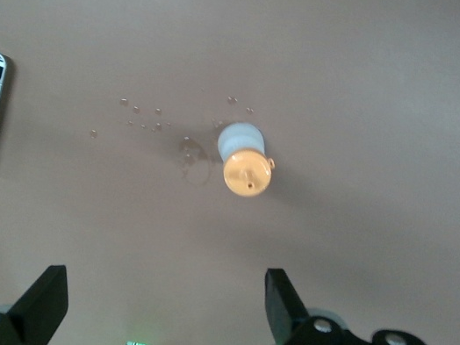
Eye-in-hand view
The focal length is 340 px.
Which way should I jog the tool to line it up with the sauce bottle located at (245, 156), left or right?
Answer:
Right
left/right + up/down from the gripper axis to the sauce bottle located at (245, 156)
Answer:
7.2 cm right and 2.9 cm up
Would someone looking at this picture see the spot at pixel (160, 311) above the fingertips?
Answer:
No
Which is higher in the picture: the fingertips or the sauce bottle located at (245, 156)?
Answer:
The sauce bottle located at (245, 156)
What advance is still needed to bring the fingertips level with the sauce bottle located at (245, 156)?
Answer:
About 21.9 cm
